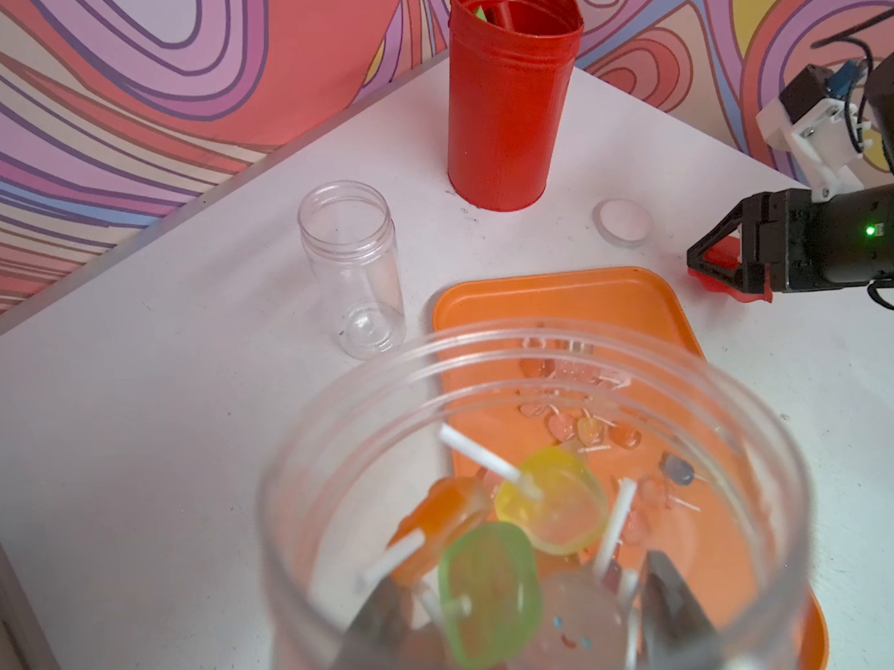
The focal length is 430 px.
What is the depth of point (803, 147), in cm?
31.5
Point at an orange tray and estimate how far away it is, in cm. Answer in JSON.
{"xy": [628, 298], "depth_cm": 39.7}
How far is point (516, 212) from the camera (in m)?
0.440
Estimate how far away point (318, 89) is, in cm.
47.3
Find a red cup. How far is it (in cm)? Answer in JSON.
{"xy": [513, 54], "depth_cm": 32.2}
